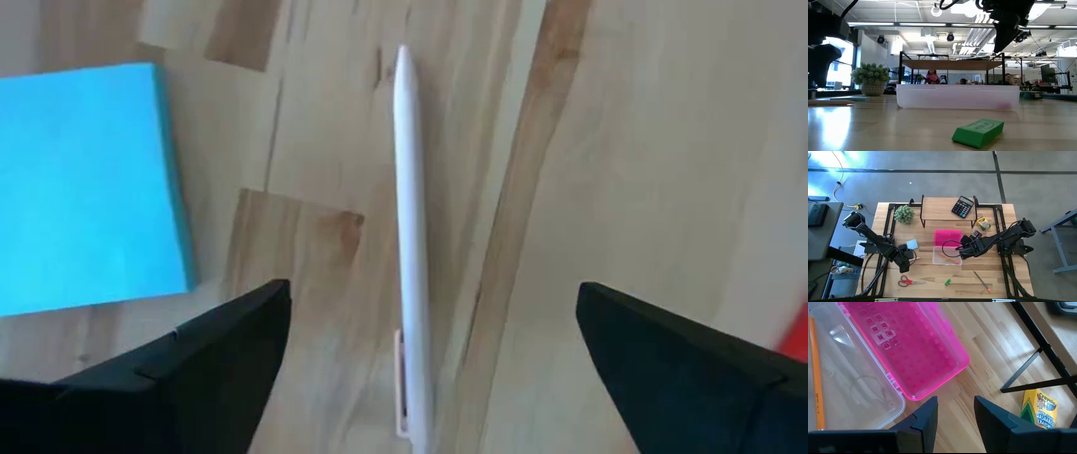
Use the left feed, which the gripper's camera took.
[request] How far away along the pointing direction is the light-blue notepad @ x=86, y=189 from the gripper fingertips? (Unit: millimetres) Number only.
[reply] 28
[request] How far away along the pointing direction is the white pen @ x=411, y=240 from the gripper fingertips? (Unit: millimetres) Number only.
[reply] 32
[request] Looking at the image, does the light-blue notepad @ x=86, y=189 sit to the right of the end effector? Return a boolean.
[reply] False
